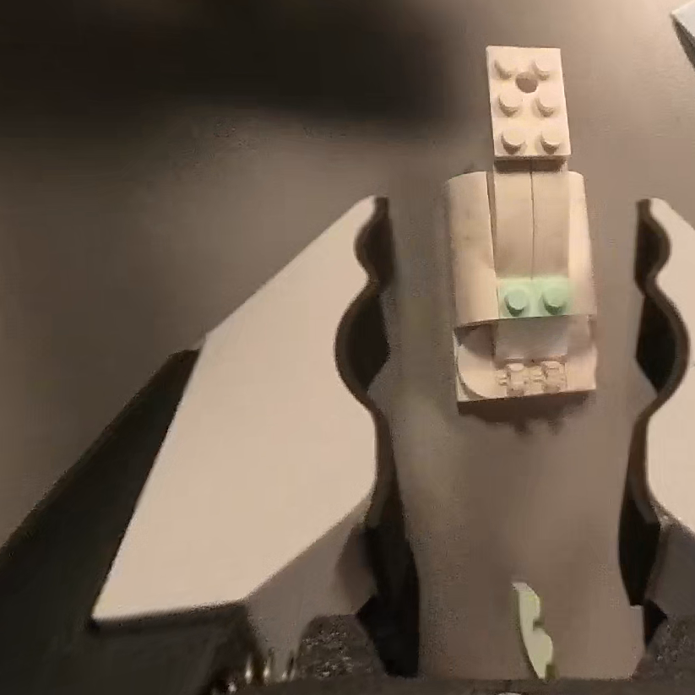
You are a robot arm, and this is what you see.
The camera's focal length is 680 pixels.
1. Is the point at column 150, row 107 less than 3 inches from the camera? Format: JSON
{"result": false}
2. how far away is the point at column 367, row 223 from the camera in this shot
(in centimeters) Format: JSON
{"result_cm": 12.4}
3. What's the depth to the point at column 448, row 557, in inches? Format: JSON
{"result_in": 5.9}
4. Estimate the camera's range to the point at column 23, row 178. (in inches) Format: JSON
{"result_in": 6.3}
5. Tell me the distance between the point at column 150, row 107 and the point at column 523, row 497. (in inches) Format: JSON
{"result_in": 4.7}
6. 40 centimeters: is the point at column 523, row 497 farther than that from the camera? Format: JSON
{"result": false}
